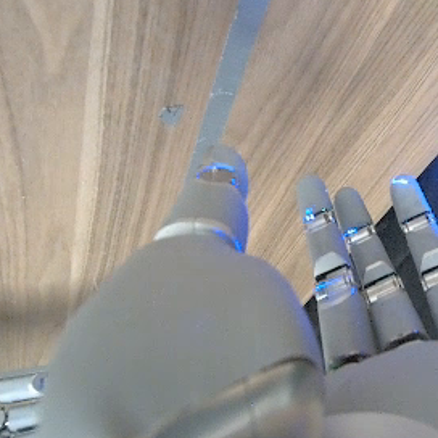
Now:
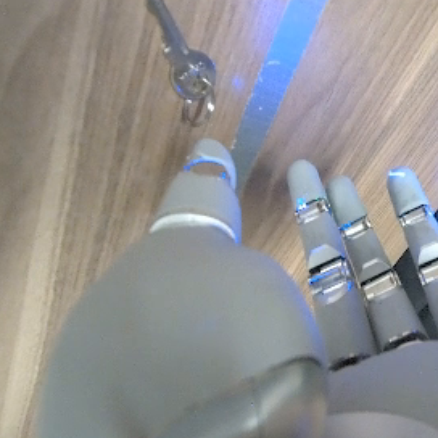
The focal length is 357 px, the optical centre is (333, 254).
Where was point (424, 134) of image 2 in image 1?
[436, 35]
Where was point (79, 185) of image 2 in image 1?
[115, 33]
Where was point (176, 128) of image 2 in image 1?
out of view
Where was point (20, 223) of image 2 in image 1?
[76, 57]
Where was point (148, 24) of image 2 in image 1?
out of view
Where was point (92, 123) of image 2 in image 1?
out of view
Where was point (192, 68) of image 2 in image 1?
out of view
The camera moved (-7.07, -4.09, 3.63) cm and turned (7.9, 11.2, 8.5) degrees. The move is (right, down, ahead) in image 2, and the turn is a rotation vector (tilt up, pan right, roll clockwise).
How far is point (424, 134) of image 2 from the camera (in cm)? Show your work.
Same point in image 1: (436, 35)
Lens distortion: small, but non-square pixels can throw off triangulation
Depth by eye ≈ 28.6 cm
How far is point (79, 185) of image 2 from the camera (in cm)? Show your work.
Same point in image 1: (115, 33)
Lens distortion: small, but non-square pixels can throw off triangulation
Depth by eye ≈ 15.7 cm
